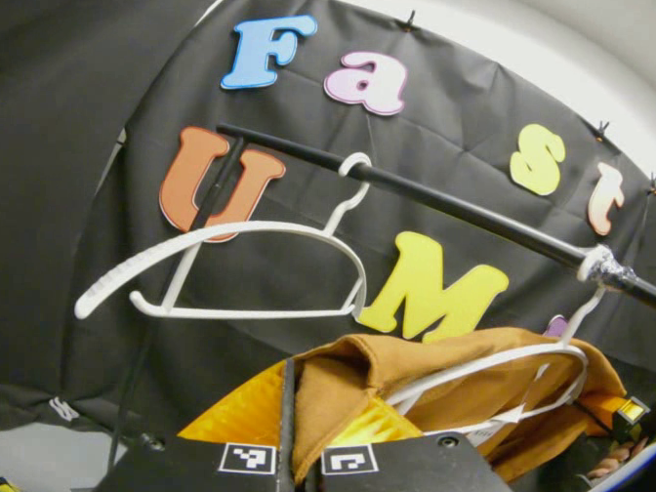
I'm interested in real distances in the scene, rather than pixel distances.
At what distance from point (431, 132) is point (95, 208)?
3.257 ft

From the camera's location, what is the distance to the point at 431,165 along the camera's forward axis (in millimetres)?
742

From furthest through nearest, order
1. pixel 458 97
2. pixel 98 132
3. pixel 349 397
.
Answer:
pixel 458 97, pixel 98 132, pixel 349 397

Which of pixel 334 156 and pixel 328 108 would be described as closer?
pixel 334 156

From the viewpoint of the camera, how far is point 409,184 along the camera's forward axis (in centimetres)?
25.5

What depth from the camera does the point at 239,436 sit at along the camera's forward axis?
7.9 centimetres

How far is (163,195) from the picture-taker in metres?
0.727

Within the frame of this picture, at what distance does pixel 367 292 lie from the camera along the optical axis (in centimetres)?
74.1

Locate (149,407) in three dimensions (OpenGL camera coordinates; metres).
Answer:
(-0.606, -0.664, -0.830)

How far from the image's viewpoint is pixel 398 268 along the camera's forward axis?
728 millimetres

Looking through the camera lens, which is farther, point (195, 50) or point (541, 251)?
point (195, 50)

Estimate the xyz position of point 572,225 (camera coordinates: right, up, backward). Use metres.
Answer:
(0.718, 0.053, -0.705)

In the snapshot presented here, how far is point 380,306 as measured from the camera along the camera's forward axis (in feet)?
2.422

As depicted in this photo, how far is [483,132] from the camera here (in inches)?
29.07

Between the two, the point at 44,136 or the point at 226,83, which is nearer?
the point at 44,136

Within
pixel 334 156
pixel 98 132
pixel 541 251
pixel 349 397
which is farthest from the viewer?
pixel 98 132

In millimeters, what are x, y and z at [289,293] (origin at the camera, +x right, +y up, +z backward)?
(-95, -135, -767)

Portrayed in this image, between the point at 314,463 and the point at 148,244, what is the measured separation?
82.5 cm

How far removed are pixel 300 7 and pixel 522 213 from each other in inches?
39.78

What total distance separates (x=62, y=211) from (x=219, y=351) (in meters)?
0.621

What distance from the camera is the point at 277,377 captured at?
11.8 centimetres

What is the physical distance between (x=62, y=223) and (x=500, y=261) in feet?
3.834

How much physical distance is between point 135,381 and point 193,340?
1.287ft
